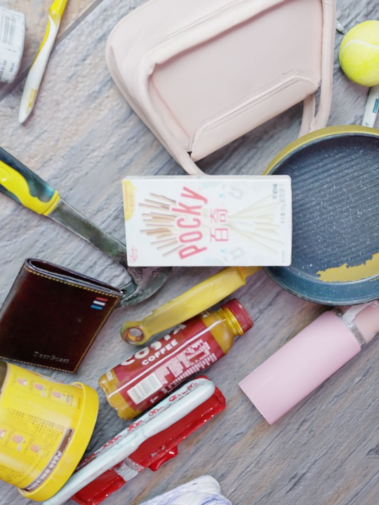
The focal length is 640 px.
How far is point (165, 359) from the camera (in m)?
0.683
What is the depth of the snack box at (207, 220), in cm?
60.9
